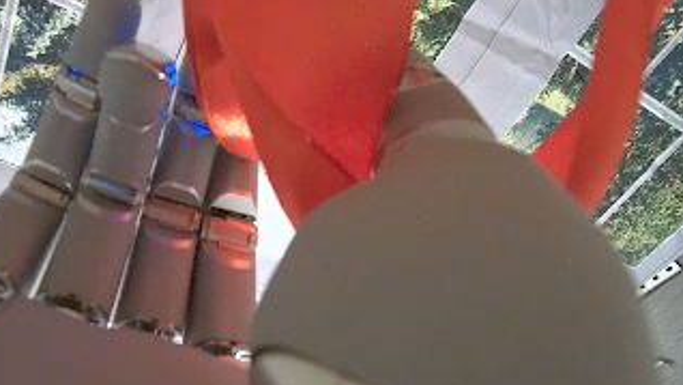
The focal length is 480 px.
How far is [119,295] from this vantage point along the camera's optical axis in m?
0.097

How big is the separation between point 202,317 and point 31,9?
1.573 ft

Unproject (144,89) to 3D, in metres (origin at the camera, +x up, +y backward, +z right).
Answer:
(0.023, -0.105, -0.046)

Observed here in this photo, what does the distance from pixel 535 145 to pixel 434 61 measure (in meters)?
0.205

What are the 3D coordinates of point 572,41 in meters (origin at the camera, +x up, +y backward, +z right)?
(0.164, -0.667, 0.260)

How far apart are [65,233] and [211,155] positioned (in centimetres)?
4.1

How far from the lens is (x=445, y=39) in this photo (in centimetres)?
60.5

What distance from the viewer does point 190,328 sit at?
103 mm

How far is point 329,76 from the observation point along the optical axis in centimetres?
9.3

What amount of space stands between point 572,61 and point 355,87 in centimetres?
65.8

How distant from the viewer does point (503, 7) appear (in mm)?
611

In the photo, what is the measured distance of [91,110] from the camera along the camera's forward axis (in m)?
0.104

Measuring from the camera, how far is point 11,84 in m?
0.461

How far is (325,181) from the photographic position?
98mm

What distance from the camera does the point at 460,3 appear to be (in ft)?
1.934

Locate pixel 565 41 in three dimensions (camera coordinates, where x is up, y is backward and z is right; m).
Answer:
(0.163, -0.664, 0.252)
